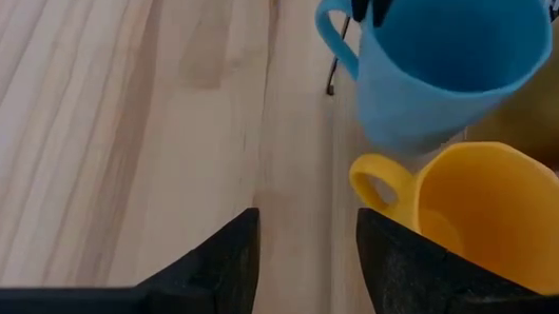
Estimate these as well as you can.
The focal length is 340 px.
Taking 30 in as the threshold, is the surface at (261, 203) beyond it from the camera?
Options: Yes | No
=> No
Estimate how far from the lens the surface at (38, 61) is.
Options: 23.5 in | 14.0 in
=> 14.0 in
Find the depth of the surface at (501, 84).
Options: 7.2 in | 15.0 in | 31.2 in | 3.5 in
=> 7.2 in
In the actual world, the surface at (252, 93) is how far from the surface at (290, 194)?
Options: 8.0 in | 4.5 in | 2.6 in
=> 4.5 in
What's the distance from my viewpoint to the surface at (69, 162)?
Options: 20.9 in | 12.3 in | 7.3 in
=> 12.3 in
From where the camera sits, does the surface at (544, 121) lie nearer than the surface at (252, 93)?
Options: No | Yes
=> Yes
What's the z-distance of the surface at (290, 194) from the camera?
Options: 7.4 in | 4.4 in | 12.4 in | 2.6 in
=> 12.4 in
